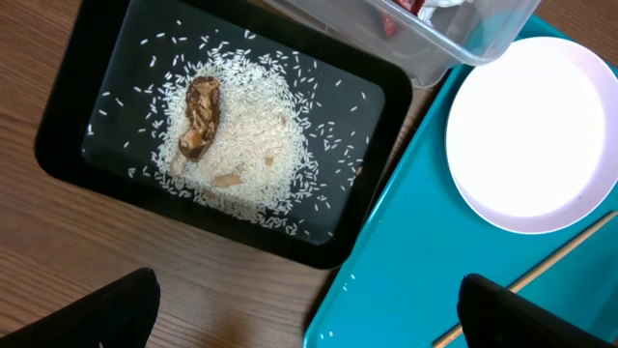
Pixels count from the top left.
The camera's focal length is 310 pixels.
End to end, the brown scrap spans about 7.2cm.
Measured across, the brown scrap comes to 2.9cm.
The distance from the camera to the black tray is 27.9cm.
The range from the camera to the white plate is 31.2cm.
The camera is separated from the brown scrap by 26.3cm.
